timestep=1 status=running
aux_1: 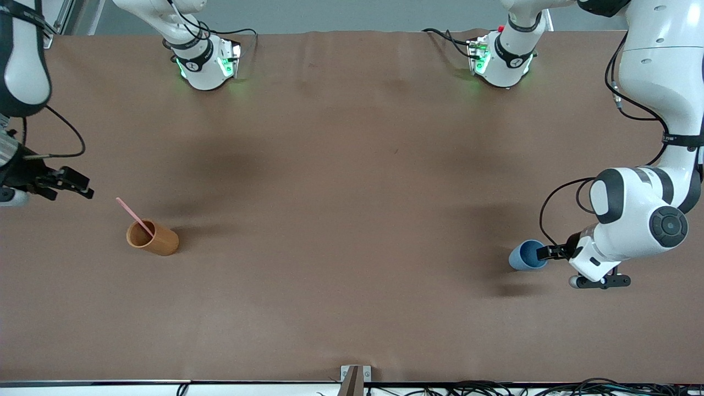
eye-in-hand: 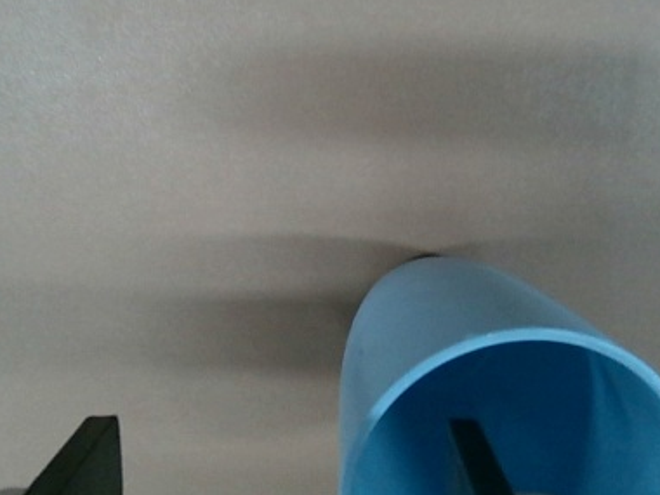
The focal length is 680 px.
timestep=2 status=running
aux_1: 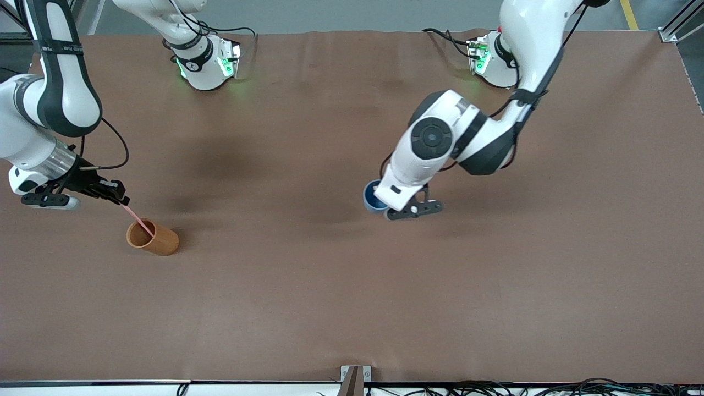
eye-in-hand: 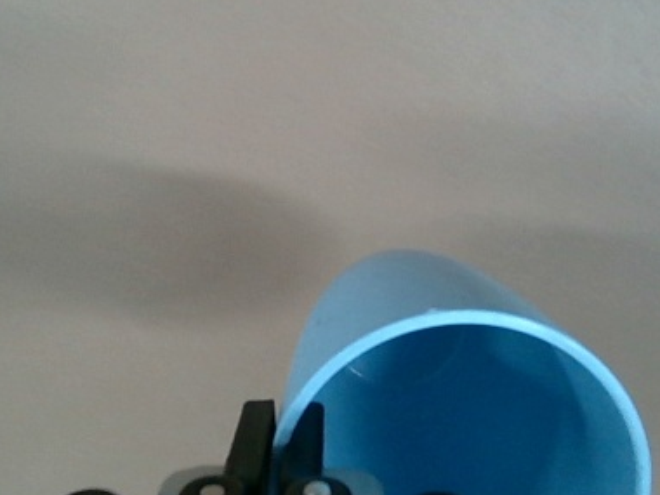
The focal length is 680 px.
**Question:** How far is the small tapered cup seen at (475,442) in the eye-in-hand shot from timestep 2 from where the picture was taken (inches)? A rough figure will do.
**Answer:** ~8in

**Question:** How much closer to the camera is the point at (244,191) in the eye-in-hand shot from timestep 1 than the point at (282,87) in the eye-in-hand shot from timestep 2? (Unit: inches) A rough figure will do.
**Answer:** 3in

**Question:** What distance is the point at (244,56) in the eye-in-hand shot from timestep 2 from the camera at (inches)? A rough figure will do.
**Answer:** ~12in

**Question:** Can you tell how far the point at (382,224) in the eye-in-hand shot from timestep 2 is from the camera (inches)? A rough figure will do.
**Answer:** ~13in

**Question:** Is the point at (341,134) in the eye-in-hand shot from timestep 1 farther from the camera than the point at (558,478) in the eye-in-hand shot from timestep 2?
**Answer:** yes

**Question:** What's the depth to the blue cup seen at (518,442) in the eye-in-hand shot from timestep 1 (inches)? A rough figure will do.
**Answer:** ~8in

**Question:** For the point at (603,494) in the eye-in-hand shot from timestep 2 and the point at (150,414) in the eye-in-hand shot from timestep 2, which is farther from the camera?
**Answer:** the point at (150,414) in the eye-in-hand shot from timestep 2

